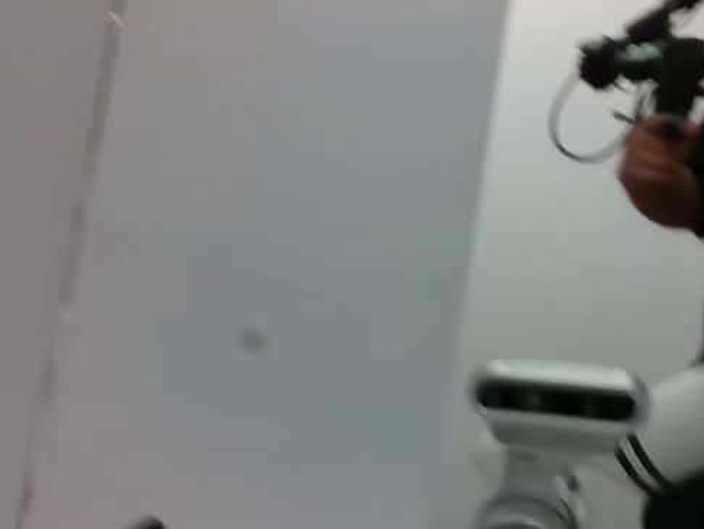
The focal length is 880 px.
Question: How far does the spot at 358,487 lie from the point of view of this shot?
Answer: That's 90 cm.

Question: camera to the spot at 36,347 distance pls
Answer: 89 cm from the camera.

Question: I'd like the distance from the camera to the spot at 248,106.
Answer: Roughly 92 cm.

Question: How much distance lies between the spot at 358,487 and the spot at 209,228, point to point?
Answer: Straight line: 31 cm.

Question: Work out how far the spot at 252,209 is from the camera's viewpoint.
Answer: Approximately 92 cm.

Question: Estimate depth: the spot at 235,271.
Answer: I'd estimate 92 cm.

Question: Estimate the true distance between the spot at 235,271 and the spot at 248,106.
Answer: Just about 17 cm.

